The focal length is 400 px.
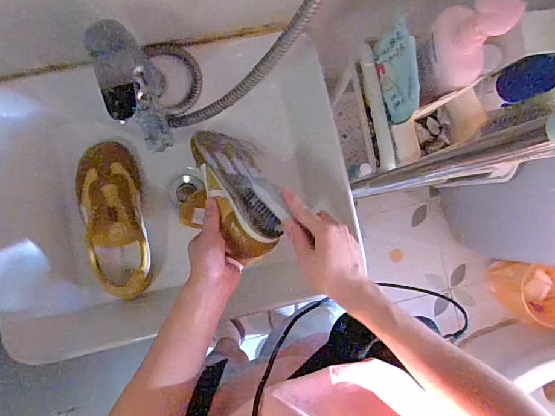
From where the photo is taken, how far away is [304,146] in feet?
1.87

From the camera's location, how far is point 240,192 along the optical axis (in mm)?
467

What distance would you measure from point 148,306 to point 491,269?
0.93 metres

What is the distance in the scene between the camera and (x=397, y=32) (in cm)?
41.0

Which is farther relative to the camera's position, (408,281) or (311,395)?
(408,281)

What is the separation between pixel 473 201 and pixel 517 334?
36.4cm

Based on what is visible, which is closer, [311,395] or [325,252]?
[311,395]

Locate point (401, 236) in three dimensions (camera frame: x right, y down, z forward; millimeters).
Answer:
(377, 86, 1201)

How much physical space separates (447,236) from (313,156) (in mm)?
779

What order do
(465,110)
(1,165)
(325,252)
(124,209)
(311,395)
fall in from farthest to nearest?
1. (124,209)
2. (1,165)
3. (465,110)
4. (325,252)
5. (311,395)

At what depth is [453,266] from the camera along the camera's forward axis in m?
1.17

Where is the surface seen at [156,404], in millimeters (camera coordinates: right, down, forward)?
(-101, 165, 349)

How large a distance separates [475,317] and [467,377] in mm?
916

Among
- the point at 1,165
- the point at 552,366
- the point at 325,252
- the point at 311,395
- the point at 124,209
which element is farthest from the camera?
the point at 552,366

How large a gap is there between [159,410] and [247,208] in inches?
8.51

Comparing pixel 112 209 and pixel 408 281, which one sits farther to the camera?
pixel 408 281

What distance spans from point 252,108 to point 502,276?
0.86m

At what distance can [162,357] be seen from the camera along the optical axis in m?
0.37

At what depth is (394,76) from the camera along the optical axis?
43.8 centimetres

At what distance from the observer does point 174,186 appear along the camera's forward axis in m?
0.62

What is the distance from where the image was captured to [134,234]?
0.58 m

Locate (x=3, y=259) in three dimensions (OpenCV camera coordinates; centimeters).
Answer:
(-32.7, 6.1, 49.4)

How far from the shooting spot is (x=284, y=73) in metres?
0.57
